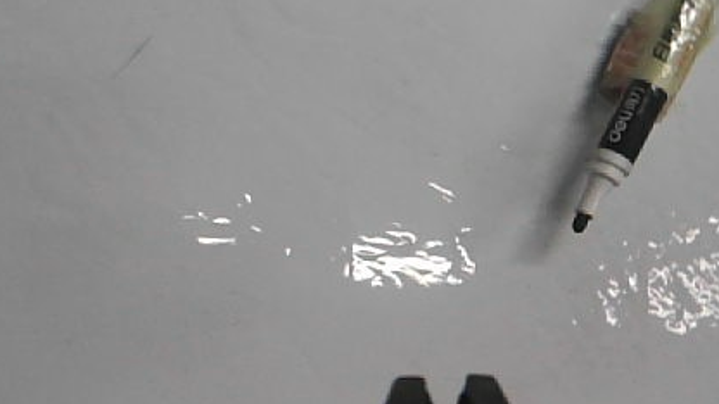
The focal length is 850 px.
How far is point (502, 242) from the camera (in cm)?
30.0
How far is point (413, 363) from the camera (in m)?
0.295
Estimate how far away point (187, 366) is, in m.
0.270
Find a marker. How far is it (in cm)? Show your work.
Location: (664, 37)
Opposite edges: (619, 40), (683, 78)
Size in pixels = sqrt((683 - 619)^2 + (78 - 40)^2) = 74 px
Actual size ≈ 2.6 cm
Depth = focal length * actual size / size in pixels = 850 * 2.6 / 74 = 29.9 cm
